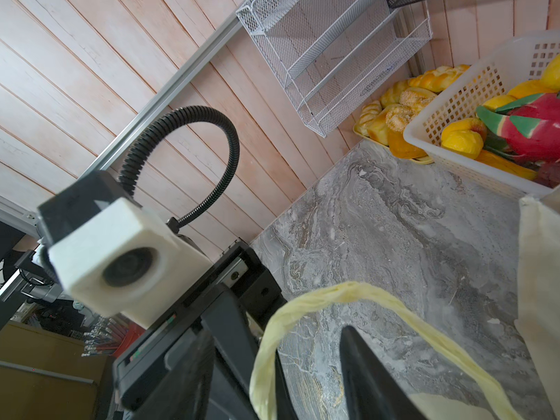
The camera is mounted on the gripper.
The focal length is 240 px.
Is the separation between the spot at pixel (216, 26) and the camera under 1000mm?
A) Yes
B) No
A
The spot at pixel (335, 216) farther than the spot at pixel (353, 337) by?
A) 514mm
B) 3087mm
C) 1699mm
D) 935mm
A
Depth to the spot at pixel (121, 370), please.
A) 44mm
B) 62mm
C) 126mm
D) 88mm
C
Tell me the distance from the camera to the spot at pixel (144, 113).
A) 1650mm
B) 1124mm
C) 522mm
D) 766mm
C
